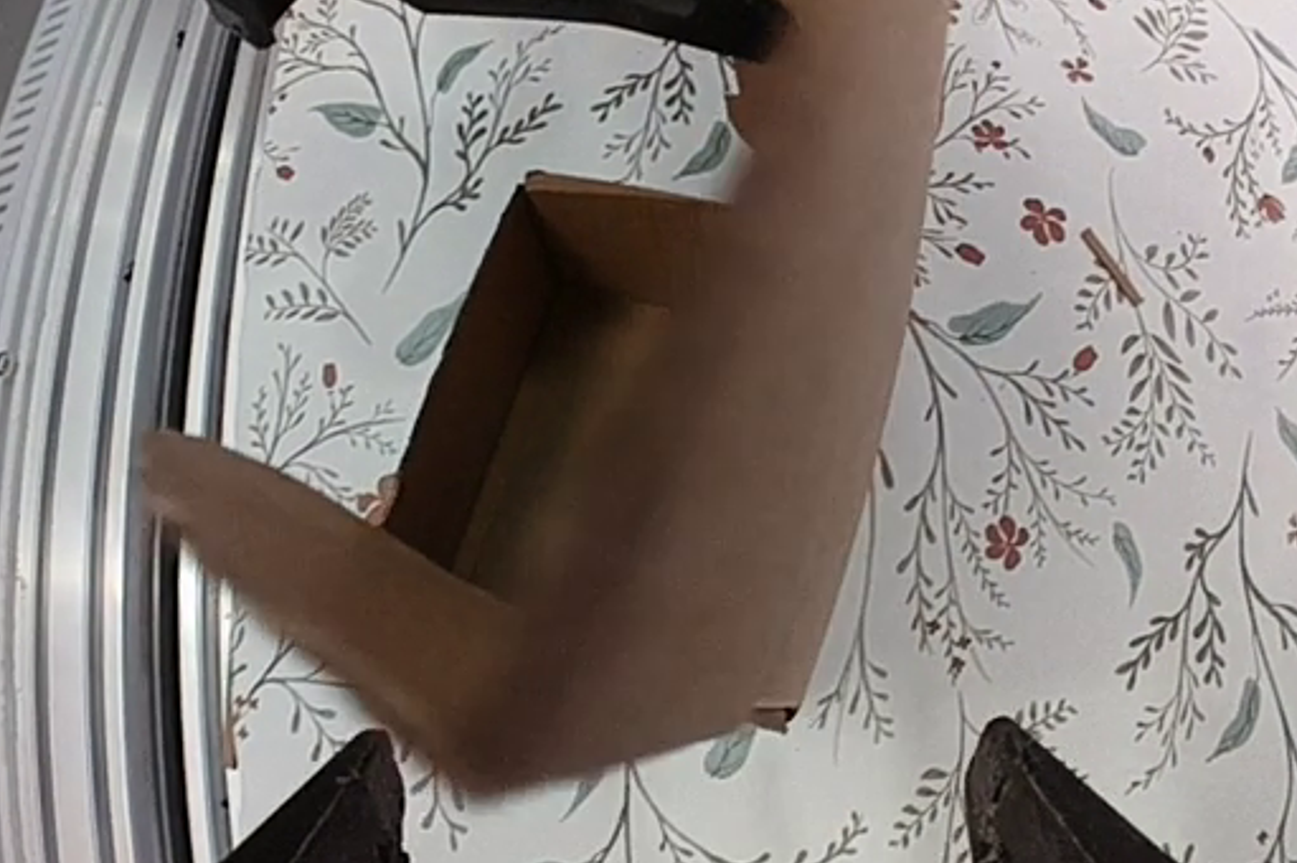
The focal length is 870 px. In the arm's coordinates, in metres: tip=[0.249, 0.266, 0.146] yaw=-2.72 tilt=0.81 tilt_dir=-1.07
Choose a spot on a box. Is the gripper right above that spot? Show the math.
Box: at (587, 265)
Where the gripper would land: (730, 709)
Gap right in the image ≈ -0.036 m
Gap up in the image ≈ 0.126 m
Image right, in the arm's axes = (cos(yaw), sin(yaw)) = (cos(-2.72), sin(-2.72)) = (-0.912, -0.409)
Image up, in the arm's axes = (-sin(yaw), cos(yaw)) = (0.409, -0.912)
Move = gap right × image right + gap up × image up = -0.036 × (-0.912, -0.409) + 0.126 × (0.409, -0.912) = (0.084, -0.100) m
New position = tip + move = (0.249, 0.266) + (0.084, -0.100) = (0.333, 0.166) m
Length of the move = √(0.084² + (-0.100)²) = 0.131 m
Lined up (within 0.02 m)? 0.131 ≥ 0.02, so no
